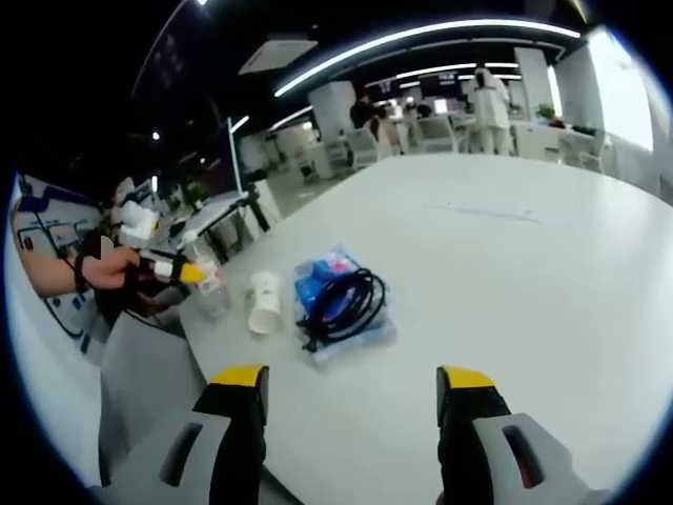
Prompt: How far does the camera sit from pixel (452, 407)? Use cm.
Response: 6.4

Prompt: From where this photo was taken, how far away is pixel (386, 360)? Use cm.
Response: 23.4

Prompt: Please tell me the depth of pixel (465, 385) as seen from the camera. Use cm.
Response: 7.6

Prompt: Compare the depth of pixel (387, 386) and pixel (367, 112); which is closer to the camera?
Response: pixel (387, 386)

